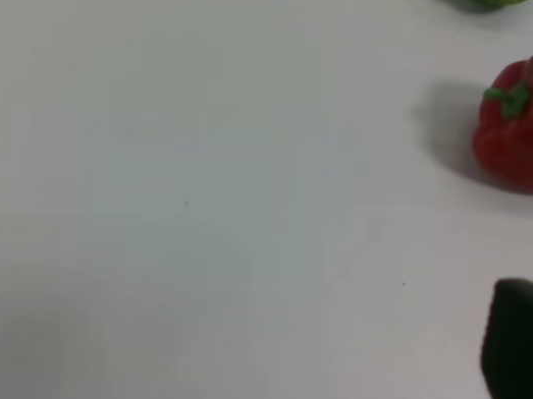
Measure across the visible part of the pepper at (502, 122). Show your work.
Real size ≈ 7.1 cm
Endpoints: (502, 70), (502, 182)
Apparent size = 182 - 70 = 112 px
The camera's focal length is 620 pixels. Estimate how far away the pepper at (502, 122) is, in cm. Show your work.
Distance = focal length · real size / apparent size = 620 · 7.1 / 112 = 39.3 cm
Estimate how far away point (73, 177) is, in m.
0.396
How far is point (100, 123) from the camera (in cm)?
41.7
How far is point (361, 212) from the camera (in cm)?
39.0
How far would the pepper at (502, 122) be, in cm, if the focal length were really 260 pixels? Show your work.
Distance = focal length · real size / apparent size = 260 · 7.1 / 112 = 16.5 cm
